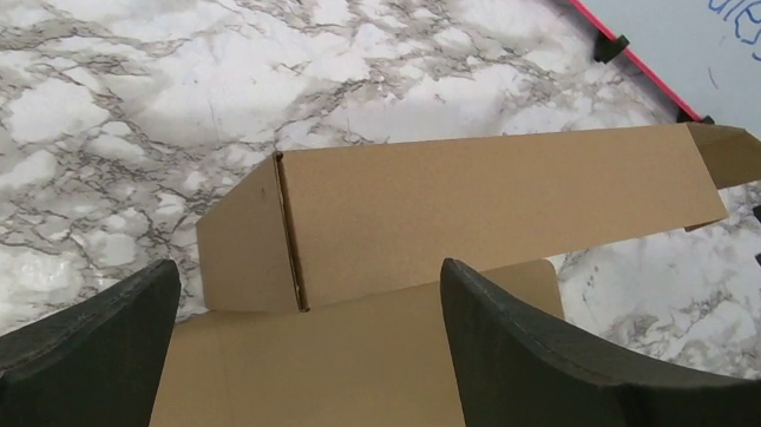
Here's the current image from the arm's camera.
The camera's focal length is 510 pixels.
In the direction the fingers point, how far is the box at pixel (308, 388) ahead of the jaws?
Ignoring sideways offset, the box at pixel (308, 388) is ahead of the fingertips along the gripper's pointing direction by 2.1 inches.

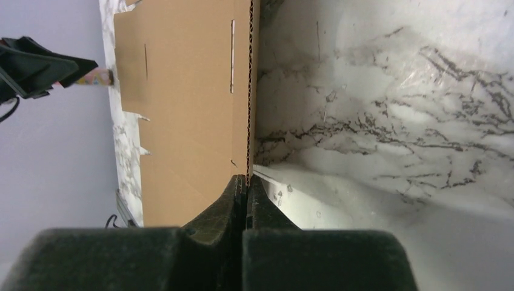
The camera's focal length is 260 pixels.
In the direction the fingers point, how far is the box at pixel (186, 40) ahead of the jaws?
Ignoring sideways offset, the box at pixel (186, 40) is ahead of the fingertips along the gripper's pointing direction by 7.9 inches.

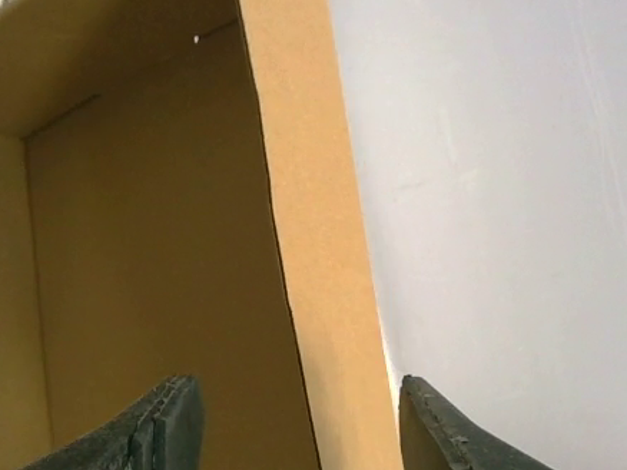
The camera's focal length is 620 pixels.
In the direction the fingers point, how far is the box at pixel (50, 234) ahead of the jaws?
Ignoring sideways offset, the box at pixel (50, 234) is ahead of the fingertips along the gripper's pointing direction by 5.6 inches.

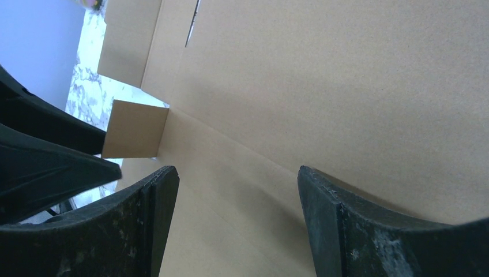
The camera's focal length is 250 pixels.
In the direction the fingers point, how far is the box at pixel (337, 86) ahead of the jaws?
Ignoring sideways offset, the box at pixel (337, 86) is ahead of the fingertips along the gripper's pointing direction by 1.3 inches.

